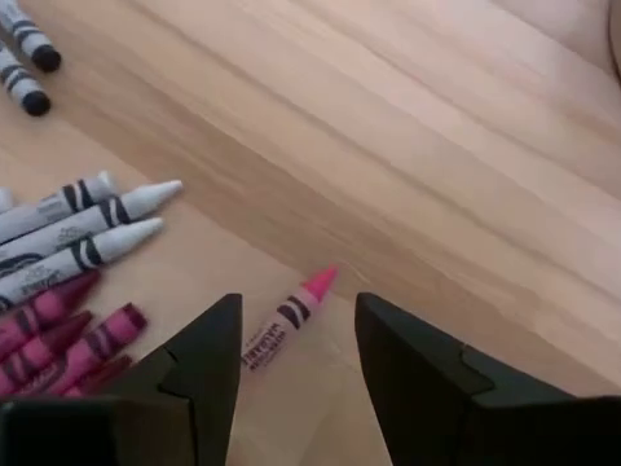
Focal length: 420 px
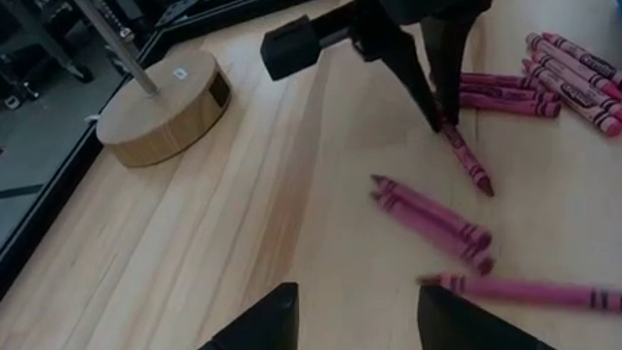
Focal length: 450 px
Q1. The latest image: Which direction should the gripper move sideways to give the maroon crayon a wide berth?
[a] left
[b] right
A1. a

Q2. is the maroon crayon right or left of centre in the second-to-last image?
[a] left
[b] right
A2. a

